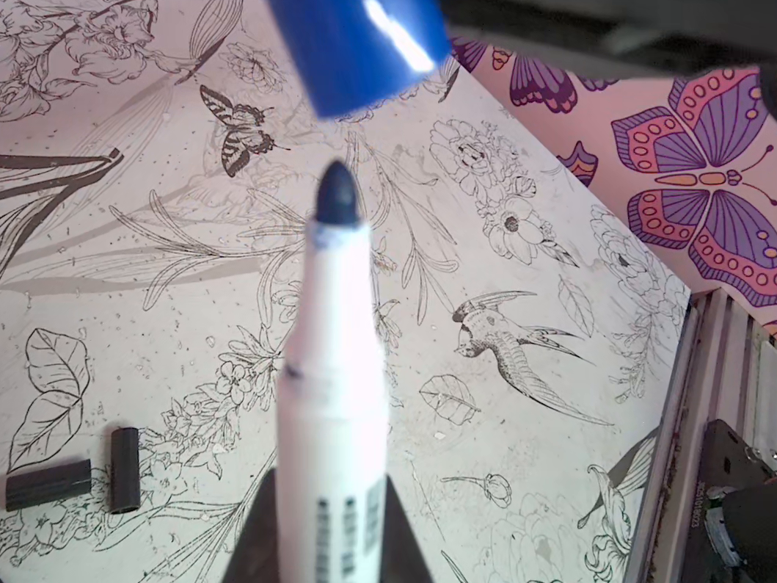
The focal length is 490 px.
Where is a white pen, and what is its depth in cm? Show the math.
Position in the image: (334, 501)
Edges: (276, 393), (387, 395)
Size in the image = sqrt((387 - 276)^2 + (395 - 393)^2) = 111 px
Actual size: about 1.3 cm
Depth = focal length * actual size / size in the image = 490 * 1.3 / 111 = 5.7 cm
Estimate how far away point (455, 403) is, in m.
0.35
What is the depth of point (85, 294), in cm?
28.6
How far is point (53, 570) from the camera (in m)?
0.22
